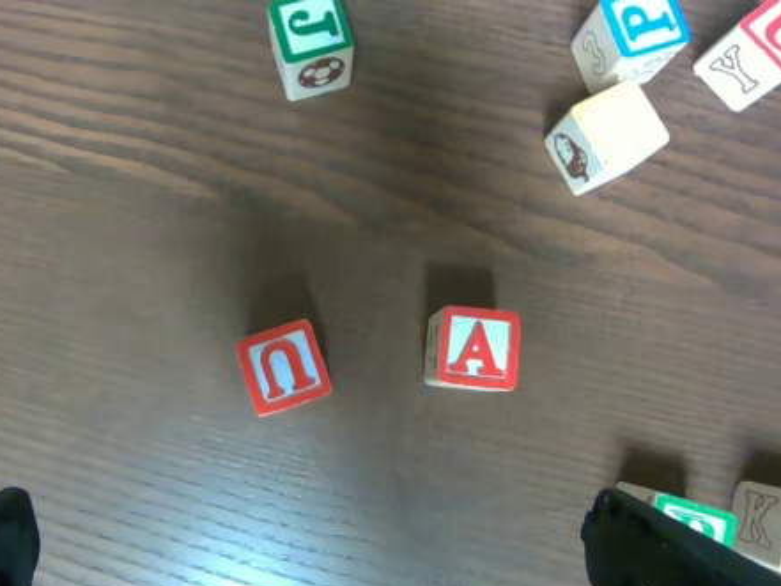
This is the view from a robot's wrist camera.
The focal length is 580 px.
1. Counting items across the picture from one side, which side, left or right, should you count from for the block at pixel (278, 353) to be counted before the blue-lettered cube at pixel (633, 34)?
left
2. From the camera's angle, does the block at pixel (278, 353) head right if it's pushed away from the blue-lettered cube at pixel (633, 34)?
no
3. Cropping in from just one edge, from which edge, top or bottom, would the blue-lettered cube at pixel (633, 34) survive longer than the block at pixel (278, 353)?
bottom
